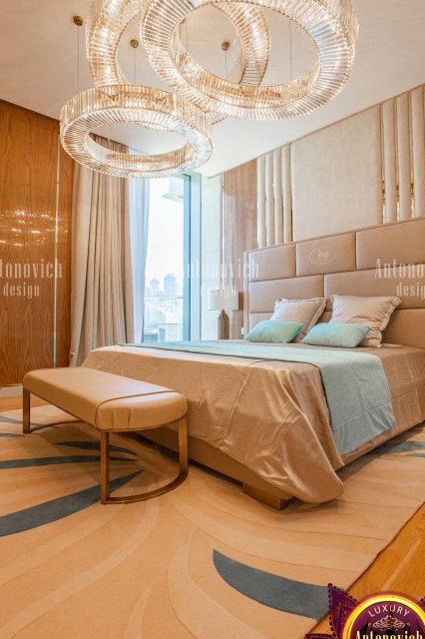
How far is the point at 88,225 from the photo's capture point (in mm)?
4669

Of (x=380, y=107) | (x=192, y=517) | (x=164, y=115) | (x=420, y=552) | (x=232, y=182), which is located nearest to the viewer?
(x=420, y=552)

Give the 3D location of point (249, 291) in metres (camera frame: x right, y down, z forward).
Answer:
(0.48, -0.37, 4.82)

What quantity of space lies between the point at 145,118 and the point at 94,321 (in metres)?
2.84

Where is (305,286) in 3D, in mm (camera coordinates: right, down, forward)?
(1031, -372, 4122)

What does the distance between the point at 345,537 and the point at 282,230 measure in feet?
12.5

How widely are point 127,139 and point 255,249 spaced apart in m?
2.15

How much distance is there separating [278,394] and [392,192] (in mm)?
2962

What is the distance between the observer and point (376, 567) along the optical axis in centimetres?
126

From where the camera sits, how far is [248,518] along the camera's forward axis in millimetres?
1553

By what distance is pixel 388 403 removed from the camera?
2227mm

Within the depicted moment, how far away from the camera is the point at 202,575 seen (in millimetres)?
1227

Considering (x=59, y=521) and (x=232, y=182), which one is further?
(x=232, y=182)

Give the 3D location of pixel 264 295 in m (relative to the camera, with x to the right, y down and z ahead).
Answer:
(0.65, -0.30, 4.61)

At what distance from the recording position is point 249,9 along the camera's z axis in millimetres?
2131

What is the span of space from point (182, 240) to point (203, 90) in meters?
3.76

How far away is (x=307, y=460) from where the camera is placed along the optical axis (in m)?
1.57

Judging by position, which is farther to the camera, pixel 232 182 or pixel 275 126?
pixel 232 182

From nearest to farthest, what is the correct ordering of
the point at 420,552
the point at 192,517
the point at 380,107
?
the point at 420,552, the point at 192,517, the point at 380,107

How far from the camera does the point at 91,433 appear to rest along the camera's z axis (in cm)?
270

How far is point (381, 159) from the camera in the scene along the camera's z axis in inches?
148

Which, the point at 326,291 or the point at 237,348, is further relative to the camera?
the point at 326,291

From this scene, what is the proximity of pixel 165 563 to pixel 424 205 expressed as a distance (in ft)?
11.6
